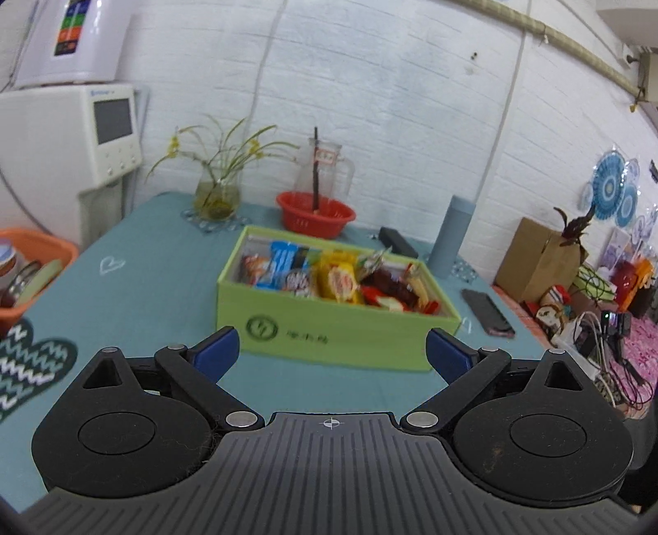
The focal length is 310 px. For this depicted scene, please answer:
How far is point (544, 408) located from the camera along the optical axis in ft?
0.182

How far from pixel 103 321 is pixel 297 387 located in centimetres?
25.3

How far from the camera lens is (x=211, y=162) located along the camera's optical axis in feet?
1.972

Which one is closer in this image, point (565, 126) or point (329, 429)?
point (329, 429)

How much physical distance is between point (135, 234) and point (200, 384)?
0.541m

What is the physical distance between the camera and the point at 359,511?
37 mm

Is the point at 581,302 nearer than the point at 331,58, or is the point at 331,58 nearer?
the point at 331,58

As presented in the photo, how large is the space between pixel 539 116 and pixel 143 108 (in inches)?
45.06

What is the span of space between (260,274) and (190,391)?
1.058ft

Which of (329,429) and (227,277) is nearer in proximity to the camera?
(329,429)

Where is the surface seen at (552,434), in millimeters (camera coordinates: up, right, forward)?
(-39, 48, 46)

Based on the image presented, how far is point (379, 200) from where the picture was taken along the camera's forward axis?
0.818m

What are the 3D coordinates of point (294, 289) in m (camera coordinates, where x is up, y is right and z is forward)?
(-0.033, -0.044, 0.330)

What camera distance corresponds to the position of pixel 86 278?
0.341 meters

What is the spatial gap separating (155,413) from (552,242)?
1.007m

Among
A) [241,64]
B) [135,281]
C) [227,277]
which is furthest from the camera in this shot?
[241,64]

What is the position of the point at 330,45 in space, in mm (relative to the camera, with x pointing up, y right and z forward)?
(517, -10, 615)

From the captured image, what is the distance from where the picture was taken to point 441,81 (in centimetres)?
68.0

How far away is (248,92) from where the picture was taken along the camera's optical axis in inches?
25.45

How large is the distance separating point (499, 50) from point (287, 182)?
2.399 ft

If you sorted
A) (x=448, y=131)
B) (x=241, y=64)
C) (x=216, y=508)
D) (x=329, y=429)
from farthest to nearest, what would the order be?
(x=448, y=131), (x=241, y=64), (x=329, y=429), (x=216, y=508)

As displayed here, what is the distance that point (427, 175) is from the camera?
2.623 feet

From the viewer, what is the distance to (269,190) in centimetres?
77.1
